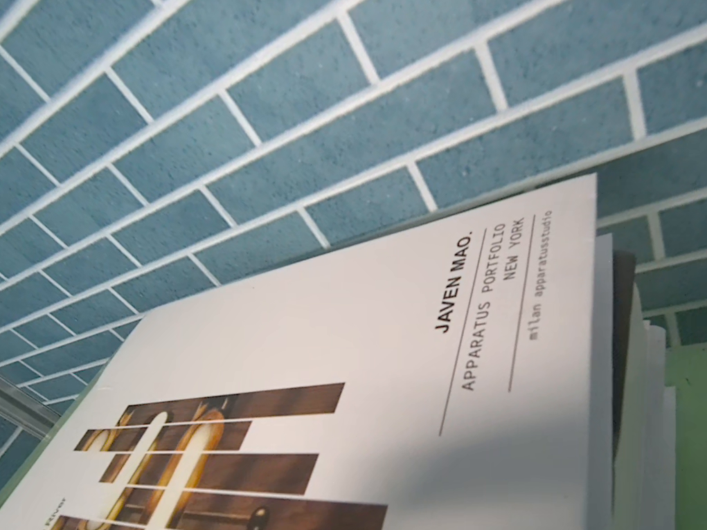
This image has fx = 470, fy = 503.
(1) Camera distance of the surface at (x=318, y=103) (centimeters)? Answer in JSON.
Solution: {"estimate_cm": 30.0}
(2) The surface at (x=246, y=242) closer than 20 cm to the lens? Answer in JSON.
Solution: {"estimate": false}
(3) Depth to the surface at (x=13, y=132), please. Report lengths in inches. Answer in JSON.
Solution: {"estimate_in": 15.6}
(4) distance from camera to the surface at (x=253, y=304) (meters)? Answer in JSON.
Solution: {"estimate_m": 0.238}
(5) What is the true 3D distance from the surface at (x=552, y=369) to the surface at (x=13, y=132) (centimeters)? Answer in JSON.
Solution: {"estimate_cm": 42.5}
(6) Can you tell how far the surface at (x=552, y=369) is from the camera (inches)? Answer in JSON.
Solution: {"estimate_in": 4.3}
